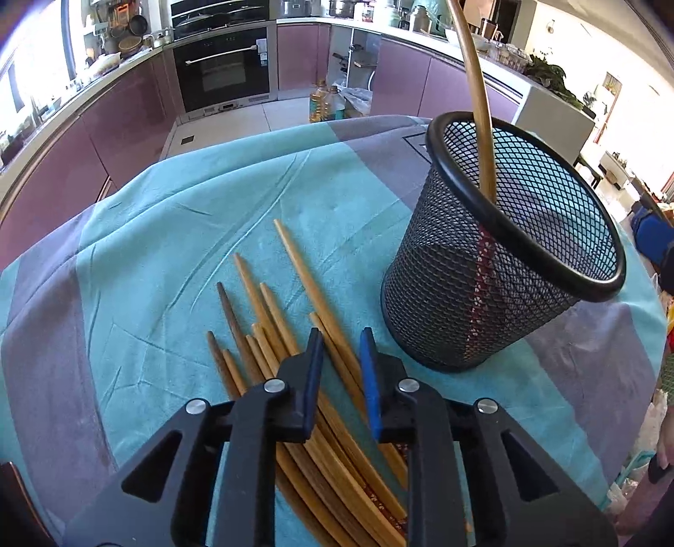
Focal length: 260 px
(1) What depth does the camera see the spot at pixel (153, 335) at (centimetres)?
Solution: 11.8 centimetres
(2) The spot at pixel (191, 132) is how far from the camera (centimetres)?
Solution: 161.3 centimetres
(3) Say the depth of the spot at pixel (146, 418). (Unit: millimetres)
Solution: 93 millimetres
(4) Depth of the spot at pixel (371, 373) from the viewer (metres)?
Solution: 0.089 metres
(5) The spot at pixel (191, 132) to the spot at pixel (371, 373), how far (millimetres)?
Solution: 2278 millimetres
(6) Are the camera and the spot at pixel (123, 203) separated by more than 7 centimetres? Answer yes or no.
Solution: yes
